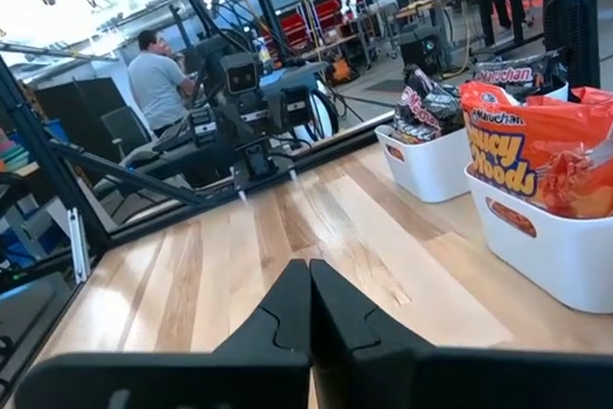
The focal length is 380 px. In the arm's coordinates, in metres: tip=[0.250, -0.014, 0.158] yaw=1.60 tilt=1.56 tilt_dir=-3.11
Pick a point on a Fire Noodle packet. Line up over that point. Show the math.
Fire Noodle packet: at (551, 146)
Spot straight below the gripper: below the picture
Gap right in the picture ≈ 0.154 m
Gap up in the picture ≈ 0.130 m
Picture right, in the arm's axes = (cos(yaw), sin(yaw)) = (cos(1.60), sin(1.60)) = (-0.029, 1.000)
Picture up, in the arm's axes = (-sin(yaw), cos(yaw)) = (-1.000, -0.029)
Move = gap right × picture right + gap up × picture up = 0.154 × (-0.029, 1.000) + 0.130 × (-1.000, -0.029) = (-0.134, 0.150) m
Target = tip + move = (0.250, -0.014) + (-0.134, 0.150) = (0.116, 0.136) m
Distance to move = √((-0.134)² + 0.150²) = 0.201 m
Lined up before moving (within 0.02 m)? 0.201 ≥ 0.02, so no
